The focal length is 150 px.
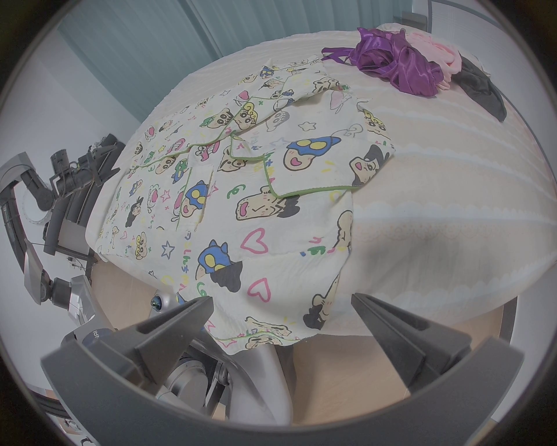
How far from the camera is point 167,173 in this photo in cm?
22.7

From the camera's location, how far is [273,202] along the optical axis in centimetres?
13.4

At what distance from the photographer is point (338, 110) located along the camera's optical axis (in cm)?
15.3

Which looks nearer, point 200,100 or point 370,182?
point 370,182

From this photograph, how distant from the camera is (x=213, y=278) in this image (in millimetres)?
135

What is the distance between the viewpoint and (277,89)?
212 mm

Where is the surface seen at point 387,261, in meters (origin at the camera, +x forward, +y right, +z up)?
(0.106, 0.089, -0.030)

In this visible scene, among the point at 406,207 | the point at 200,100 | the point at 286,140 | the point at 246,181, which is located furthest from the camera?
the point at 200,100

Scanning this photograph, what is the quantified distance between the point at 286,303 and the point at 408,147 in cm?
20.6

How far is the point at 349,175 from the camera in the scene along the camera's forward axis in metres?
0.12

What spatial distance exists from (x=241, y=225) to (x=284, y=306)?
0.08 m

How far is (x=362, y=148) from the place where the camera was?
12.2 cm

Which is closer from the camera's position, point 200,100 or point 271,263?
point 271,263

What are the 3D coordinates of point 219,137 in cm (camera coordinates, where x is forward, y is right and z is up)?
(20.0, -8.7, 12.9)

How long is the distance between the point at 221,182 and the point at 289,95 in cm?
17.2

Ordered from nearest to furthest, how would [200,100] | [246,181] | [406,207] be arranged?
[406,207] < [246,181] < [200,100]

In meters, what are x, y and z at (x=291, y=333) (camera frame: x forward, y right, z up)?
(0.133, 0.013, -0.109)

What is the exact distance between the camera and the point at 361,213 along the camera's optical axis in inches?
4.83

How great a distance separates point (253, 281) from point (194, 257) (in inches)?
2.93

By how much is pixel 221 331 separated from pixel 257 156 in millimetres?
202

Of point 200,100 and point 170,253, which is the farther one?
point 200,100

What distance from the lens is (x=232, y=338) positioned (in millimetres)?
148

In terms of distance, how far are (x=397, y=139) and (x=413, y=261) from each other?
13.7 centimetres
